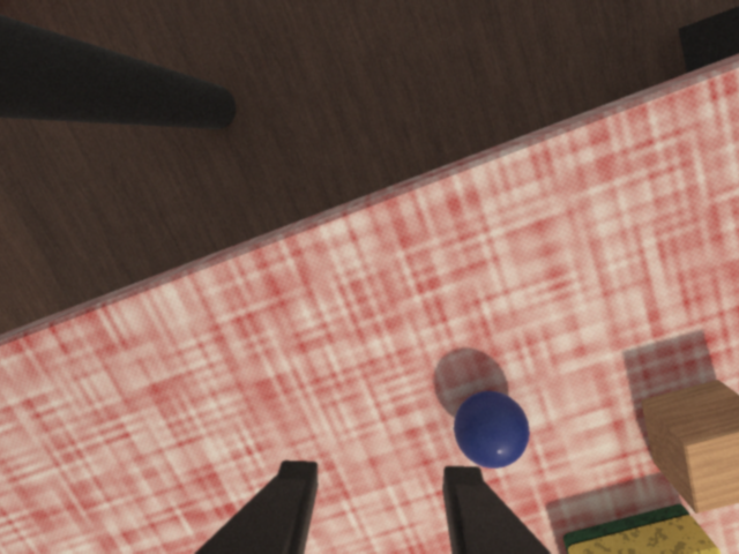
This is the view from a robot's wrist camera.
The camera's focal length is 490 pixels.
Would the ball near x=491, y=429 be more than 70 mm from the camera in this shot?

Yes.

Need depth of the block near x=713, y=446 from the camera. Answer in millimeters. Answer in a sentence.

I'd estimate 174 mm.

So how far away from us is the surface at x=177, y=309 in this picture, in millimeters? Tell me briefly.

Approximately 201 mm.

In terms of distance from the camera, does the surface at x=169, y=458 exceed the surface at x=428, y=37?

No.

how much behind the surface at x=405, y=272 is the surface at x=137, y=274
Answer in millimeters. Answer in a sentence.

The surface at x=137, y=274 is 951 mm farther back.

Need the farther of the surface at x=507, y=200 and the surface at x=234, y=196 from the camera. Answer in a sentence.

The surface at x=234, y=196 is further.

How far would I have to move to get from the surface at x=177, y=309 to the block near x=713, y=446 in a straight line, in millimeters? Answer in a sentence.

They're about 208 mm apart.

